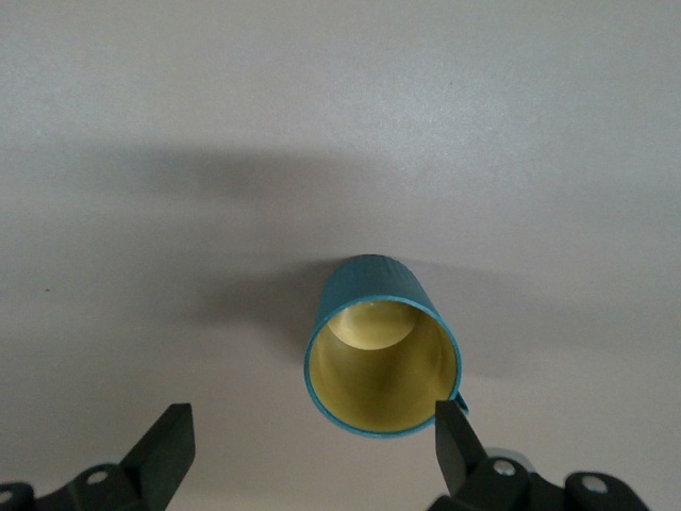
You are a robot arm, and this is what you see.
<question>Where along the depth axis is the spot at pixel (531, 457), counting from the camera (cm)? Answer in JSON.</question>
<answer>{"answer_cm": 33.4}</answer>
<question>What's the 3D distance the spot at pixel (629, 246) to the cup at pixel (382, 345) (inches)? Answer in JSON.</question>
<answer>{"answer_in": 7.4}</answer>
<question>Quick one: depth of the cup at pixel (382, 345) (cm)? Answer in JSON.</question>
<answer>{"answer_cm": 31.0}</answer>
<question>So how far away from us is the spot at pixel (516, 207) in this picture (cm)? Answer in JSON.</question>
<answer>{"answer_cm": 28.2}</answer>
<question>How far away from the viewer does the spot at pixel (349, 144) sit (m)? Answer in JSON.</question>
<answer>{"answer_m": 0.272}</answer>
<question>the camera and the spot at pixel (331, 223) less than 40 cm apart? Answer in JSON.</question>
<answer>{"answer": true}</answer>
